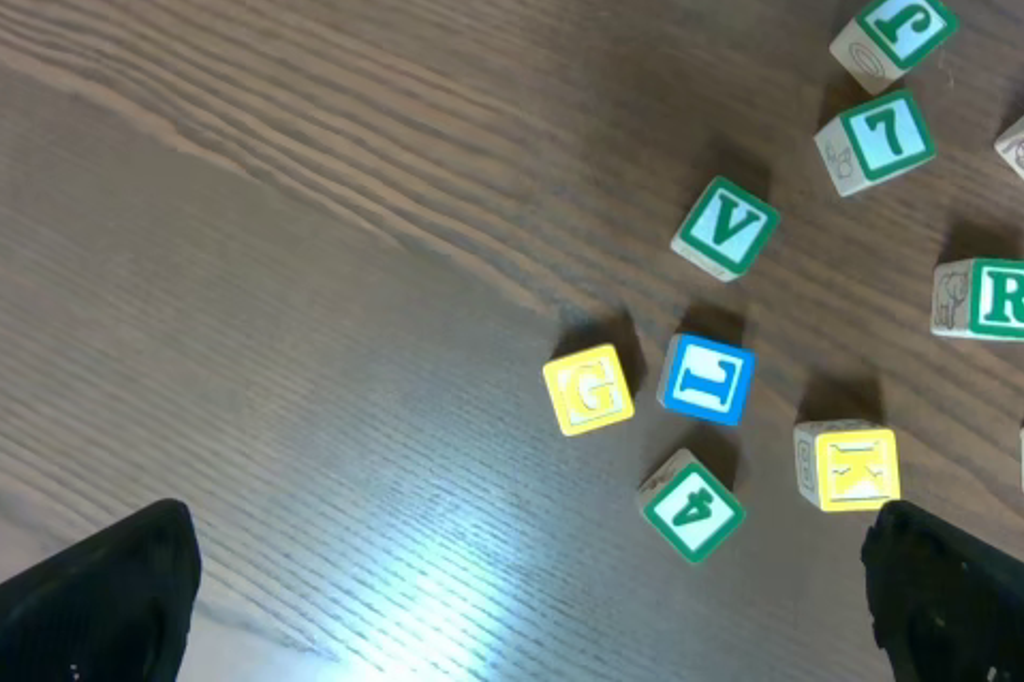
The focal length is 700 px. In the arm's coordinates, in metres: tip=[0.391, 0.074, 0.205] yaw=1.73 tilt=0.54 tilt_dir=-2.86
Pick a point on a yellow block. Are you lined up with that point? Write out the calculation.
Yellow block: pixel (584, 375)
Spot straight below the gripper: (553, 418)
Gap right in the picture ~ 0.012 m
Gap up in the picture ~ 0.017 m
Picture right, in the arm's axes = (cos(yaw), sin(yaw)) = (cos(1.73), sin(1.73)) = (-0.159, 0.987)
Picture up, in the arm's axes = (-sin(yaw), cos(yaw)) = (-0.987, -0.159)
Move = gap right * picture right + gap up * picture up = 0.012 * (-0.159, 0.987) + 0.017 * (-0.987, -0.159) = (-0.019, 0.009) m
Goal = tip + move = (0.391, 0.074) + (-0.019, 0.009) = (0.372, 0.083) m
Distance to move = sqrt((-0.019)**2 + 0.009**2) = 0.021 m
Lined up (within 0.02 m)? 0.021 >= 0.02, so no
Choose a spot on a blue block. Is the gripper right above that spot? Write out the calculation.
Blue block: pixel (706, 375)
Spot straight below the gripper: (553, 418)
Gap right in the picture ~ 0.060 m
Gap up in the picture ~ 0.018 m
Picture right, in the arm's axes = (cos(yaw), sin(yaw)) = (cos(1.73), sin(1.73)) = (-0.159, 0.987)
Picture up, in the arm's axes = (-sin(yaw), cos(yaw)) = (-0.987, -0.159)
Move = gap right * picture right + gap up * picture up = 0.060 * (-0.159, 0.987) + 0.018 * (-0.987, -0.159) = (-0.027, 0.056) m
Goal = tip + move = (0.391, 0.074) + (-0.027, 0.056) = (0.364, 0.130) m
Distance to move = sqrt((-0.027)**2 + 0.056**2) = 0.062 m
Lined up (within 0.02 m)? 0.062 >= 0.02, so no
